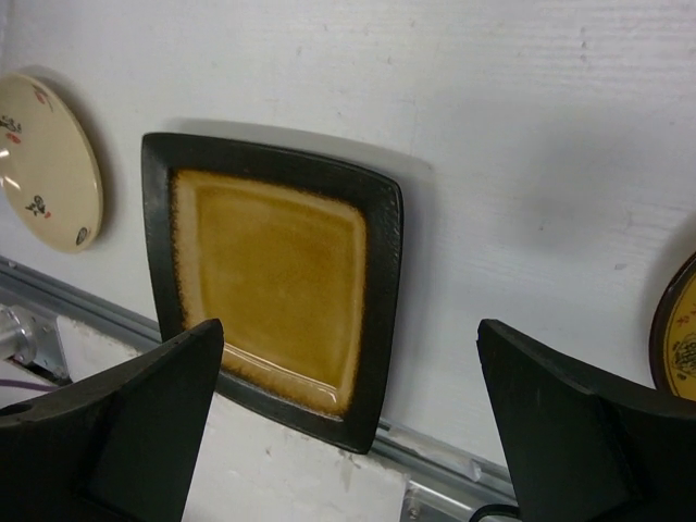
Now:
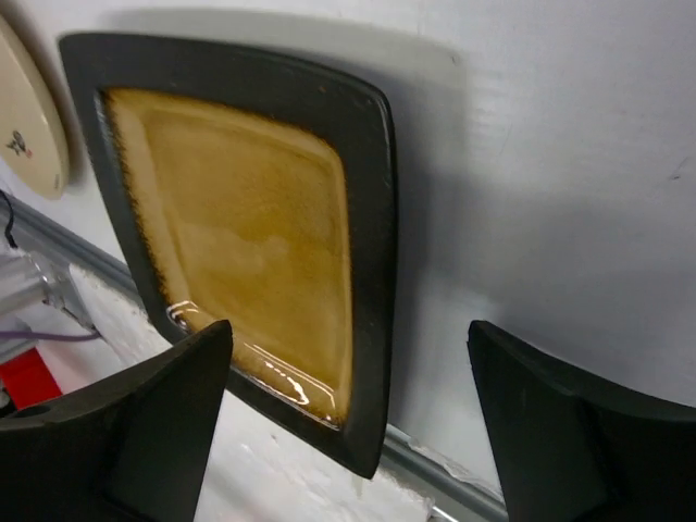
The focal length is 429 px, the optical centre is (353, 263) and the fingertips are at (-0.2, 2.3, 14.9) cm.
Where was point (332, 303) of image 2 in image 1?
[341, 319]
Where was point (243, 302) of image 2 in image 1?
[259, 329]
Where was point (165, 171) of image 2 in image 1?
[208, 228]
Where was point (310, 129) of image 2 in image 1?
[346, 201]
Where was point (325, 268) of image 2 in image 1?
[339, 293]
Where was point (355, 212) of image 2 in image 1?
[372, 250]
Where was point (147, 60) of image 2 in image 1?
[226, 155]
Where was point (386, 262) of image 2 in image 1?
[392, 282]
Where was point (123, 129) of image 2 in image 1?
[180, 198]
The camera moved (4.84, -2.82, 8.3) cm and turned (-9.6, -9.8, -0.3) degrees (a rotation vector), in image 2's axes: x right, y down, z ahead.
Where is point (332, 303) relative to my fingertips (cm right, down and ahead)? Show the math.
In image 1: (341, 319)
Lens distortion: small
With the camera's turn undone = (341, 319) rotated by (9.6, 9.8, 0.3) degrees = (415, 247)
Shift in x = 415 - 332 = 83 px
Pixels from centre = 415 - 353 = 62 px
Depth = (focal length * move right - pixels from centre * move ahead) / shift = (429 * 4.84 - 62 * 8.3) / 83 = (2076.36 - 514.6) / 83 = 1561.76 / 83 = 18.8 cm
Right of the camera = (x - centre x) * depth / focal length = (332 - 353) * 18.8 / 429 = -0.9 cm
Down from the camera = (y - centre y) * depth / focal length = (303 - 263) * 18.8 / 429 = 1.8 cm
From the fingertips = (right, down, depth) - fingertips = (-0.9, 1.8, 18.8) - (-0.2, 2.3, 14.9) = (-0.7, -0.5, 3.9) cm
Would closing now pinch that exact spot? no
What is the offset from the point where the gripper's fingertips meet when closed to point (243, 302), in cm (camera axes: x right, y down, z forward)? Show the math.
In image 1: (259, 329)
Lens distortion: small
With the camera's turn undone = (259, 329) rotated by (9.6, 9.8, 0.3) degrees = (334, 256)
Shift in x = 334 - 243 = 91 px
Pixels from centre = 334 - 353 = -19 px
Depth = (focal length * move right - pixels from centre * move ahead) / shift = (429 * 4.84 - (-19) * 8.3) / 91 = (2076.36 - (-157.7)) / 91 = 2234.06 / 91 = 24.6 cm
Right of the camera = (x - centre x) * depth / focal length = (243 - 353) * 24.6 / 429 = -6.3 cm
Down from the camera = (y - centre y) * depth / focal length = (302 - 263) * 24.6 / 429 = 2.2 cm
From the fingertips = (right, down, depth) - fingertips = (-6.3, 2.2, 24.6) - (-0.2, 2.3, 14.9) = (-6.1, -0.1, 9.7) cm
Would closing now pinch that exact spot? no
